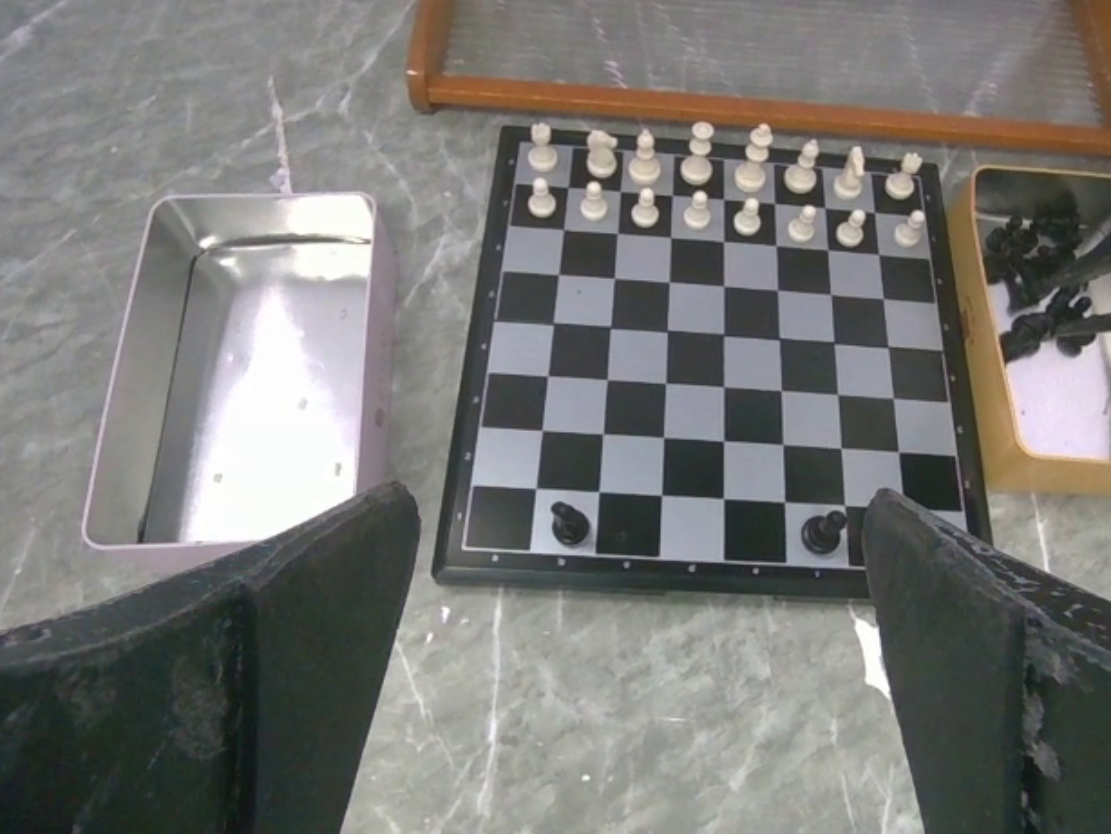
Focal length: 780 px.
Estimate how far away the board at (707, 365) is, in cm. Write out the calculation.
Actual size ≈ 28.0 cm
Endpoints: (465, 353), (967, 378)
Apparent size = √((967 − 465)² + (378 − 353)²) = 503 px
Depth = focal length × actual size / apparent size = 780 × 28.0 / 503 = 43.4 cm
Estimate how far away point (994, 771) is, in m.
0.088
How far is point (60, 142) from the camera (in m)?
0.473
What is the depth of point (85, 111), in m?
0.484
